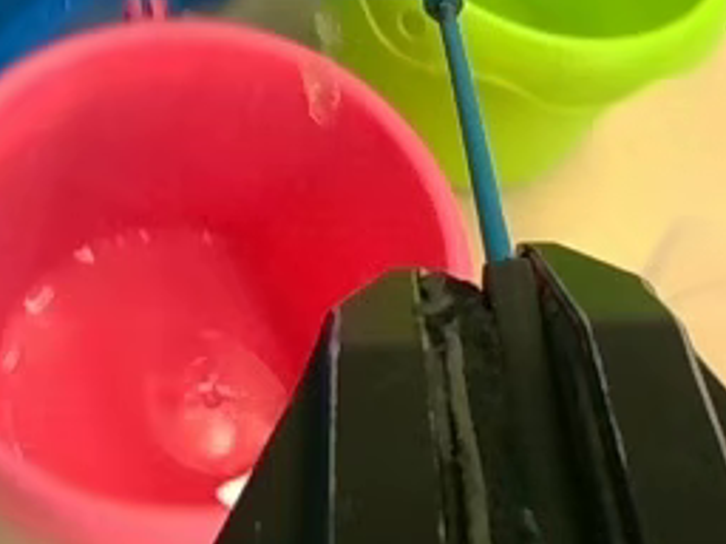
Q1. The point at (562, 352) is how far from the camera in centimetres? Round it.
A1. 7 centimeters

Q2. Tell me how far it is between the point at (562, 352) and the point at (248, 120). (Unit: centimetres) Round it.
A2. 19 centimeters

Q3. Estimate the camera's range to the point at (134, 519). (Unit: centimetres) Round it.
A3. 20 centimeters

